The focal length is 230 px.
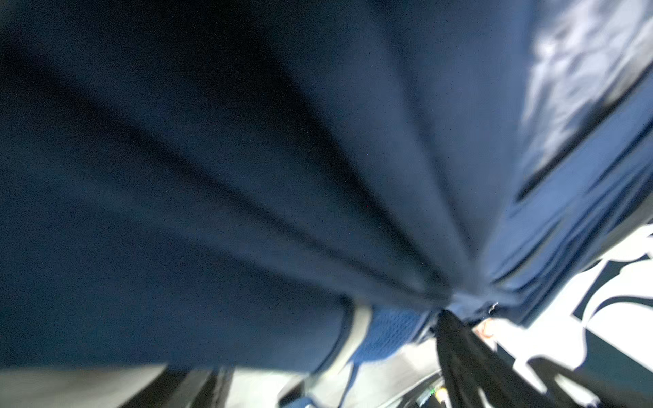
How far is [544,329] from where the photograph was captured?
60.0 cm

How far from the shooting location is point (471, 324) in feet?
0.619

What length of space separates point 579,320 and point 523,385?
0.796 meters

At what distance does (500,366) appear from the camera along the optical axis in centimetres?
6.5

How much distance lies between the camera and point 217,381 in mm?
80

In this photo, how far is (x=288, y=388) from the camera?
0.148 meters

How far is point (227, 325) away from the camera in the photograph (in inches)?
2.56

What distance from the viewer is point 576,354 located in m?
0.554

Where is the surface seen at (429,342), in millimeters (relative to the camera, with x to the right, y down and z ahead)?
(150, 213, 355)

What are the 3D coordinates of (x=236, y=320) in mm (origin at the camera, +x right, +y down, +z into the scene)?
(-28, 34, 66)

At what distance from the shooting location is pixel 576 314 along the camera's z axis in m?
0.574

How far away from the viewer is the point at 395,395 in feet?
1.138

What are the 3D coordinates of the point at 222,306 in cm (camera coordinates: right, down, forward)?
(-3.1, 2.8, 6.3)
